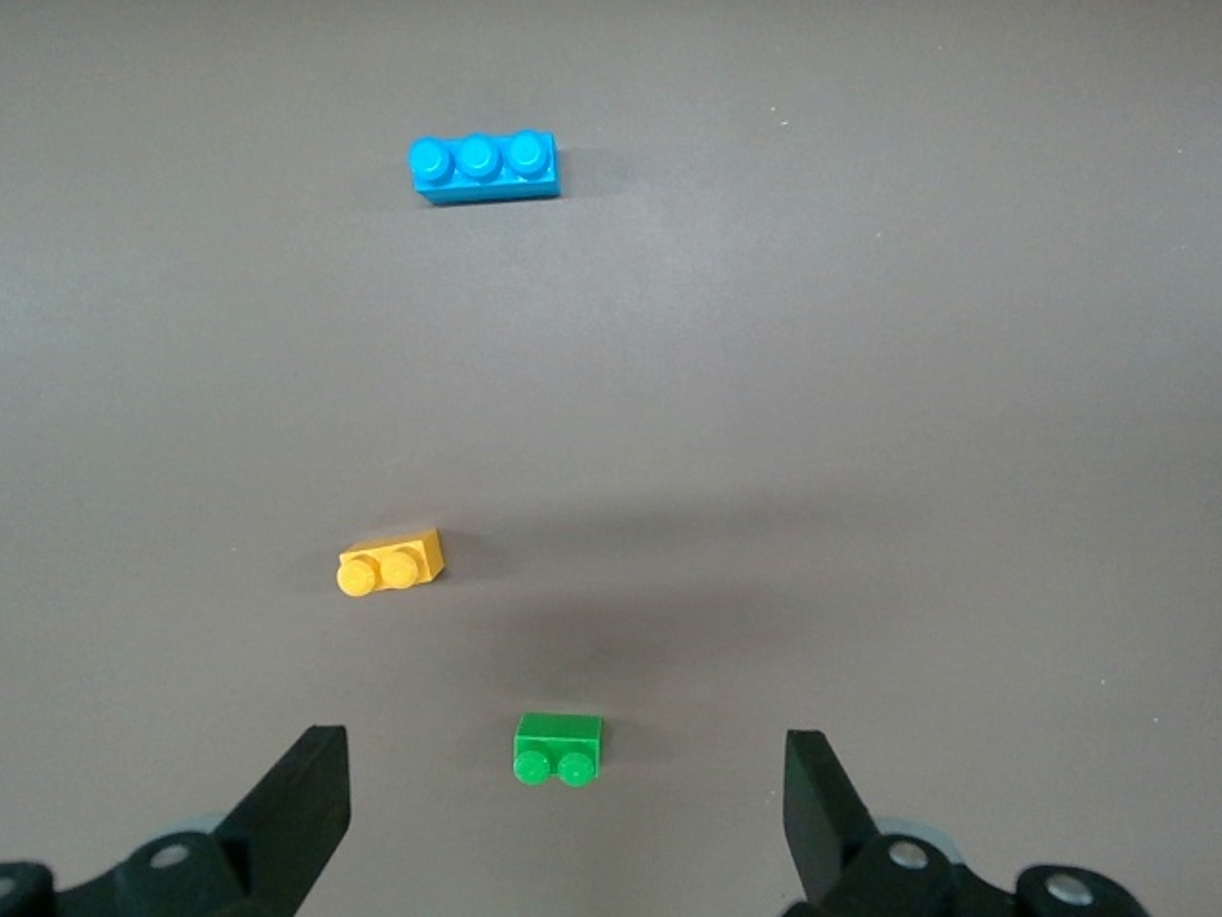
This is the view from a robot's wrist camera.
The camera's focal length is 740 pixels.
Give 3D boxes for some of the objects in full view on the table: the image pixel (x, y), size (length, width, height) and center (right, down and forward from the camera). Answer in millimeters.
1. blue toy brick: [526, 163]; [95, 38, 48]; [-82, -193, 503] mm
2. yellow toy brick: [392, 562]; [65, 33, 53]; [-158, 74, 537] mm
3. green toy brick: [568, 747]; [62, 30, 52]; [-39, 215, 553] mm

